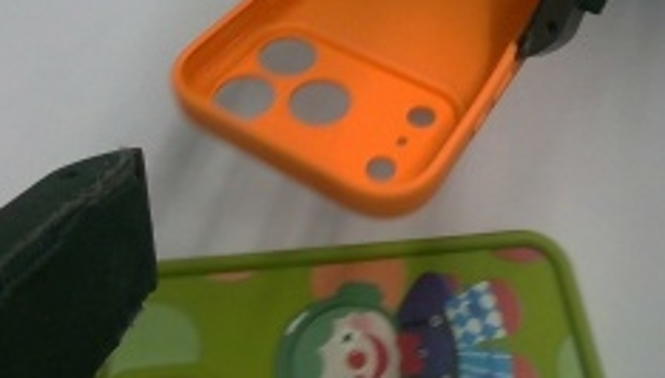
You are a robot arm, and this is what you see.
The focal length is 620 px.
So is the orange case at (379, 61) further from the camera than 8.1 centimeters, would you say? yes
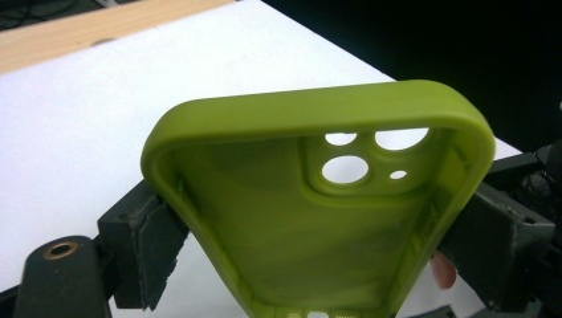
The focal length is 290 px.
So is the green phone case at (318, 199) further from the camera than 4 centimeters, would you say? yes
